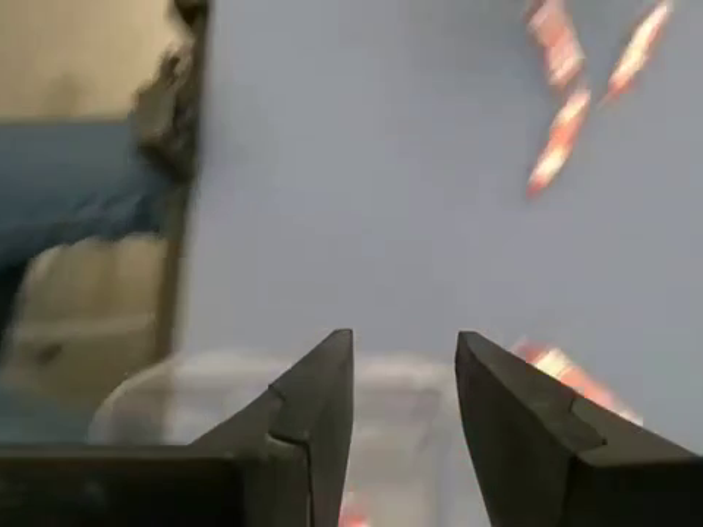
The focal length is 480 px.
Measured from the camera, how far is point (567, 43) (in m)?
0.348

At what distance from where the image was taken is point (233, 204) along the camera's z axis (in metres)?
0.332

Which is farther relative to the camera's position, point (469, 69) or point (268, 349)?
point (469, 69)

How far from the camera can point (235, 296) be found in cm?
30.9

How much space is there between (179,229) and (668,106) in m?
0.351

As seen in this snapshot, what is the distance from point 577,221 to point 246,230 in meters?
0.218

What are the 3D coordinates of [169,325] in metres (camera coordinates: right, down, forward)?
(-0.117, 0.040, 0.307)

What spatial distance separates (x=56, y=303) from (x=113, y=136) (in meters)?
0.624

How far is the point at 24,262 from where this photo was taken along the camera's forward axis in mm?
652

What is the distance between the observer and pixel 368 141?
0.338 m

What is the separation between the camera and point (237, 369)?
29.2 centimetres

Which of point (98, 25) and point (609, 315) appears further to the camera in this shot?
point (98, 25)

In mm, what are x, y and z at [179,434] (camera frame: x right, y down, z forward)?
(-101, 100, 281)

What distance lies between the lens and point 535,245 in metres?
0.300

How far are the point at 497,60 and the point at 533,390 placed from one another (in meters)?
0.334

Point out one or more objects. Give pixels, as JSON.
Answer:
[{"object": "clear plastic bin", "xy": [186, 395]}]

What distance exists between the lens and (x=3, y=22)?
5.135ft
